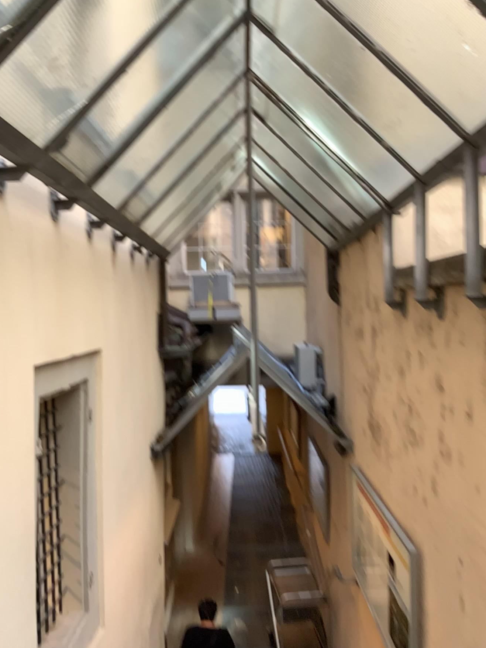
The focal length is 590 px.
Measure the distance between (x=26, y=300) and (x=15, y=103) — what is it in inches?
33.6

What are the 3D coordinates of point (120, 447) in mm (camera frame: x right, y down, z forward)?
(-862, 866, 4162)

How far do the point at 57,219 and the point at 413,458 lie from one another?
2191 millimetres

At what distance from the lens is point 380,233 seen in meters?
3.55

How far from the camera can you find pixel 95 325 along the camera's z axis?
3.47m

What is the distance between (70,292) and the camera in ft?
9.82

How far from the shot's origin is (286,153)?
13.3 feet

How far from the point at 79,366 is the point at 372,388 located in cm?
199

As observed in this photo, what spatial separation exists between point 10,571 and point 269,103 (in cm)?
269

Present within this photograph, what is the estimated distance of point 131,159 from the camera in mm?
2928

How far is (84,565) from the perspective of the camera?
11.3 ft

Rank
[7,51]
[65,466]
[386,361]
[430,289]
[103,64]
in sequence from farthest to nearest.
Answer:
[386,361]
[65,466]
[430,289]
[103,64]
[7,51]

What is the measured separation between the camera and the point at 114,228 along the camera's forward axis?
3634 millimetres

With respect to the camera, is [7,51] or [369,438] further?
[369,438]

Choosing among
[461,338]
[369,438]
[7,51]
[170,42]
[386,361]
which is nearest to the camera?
[7,51]

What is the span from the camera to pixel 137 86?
2322 mm

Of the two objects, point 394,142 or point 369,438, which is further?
point 369,438

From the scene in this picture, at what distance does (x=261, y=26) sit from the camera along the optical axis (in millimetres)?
2658

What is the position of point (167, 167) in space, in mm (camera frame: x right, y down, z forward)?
(-441, -916, 3479)

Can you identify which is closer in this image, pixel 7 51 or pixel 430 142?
pixel 7 51

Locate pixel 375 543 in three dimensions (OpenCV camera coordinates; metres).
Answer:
(0.89, 1.47, 3.95)

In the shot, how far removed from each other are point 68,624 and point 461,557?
6.88 ft

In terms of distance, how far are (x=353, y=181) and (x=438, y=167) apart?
1.01 m
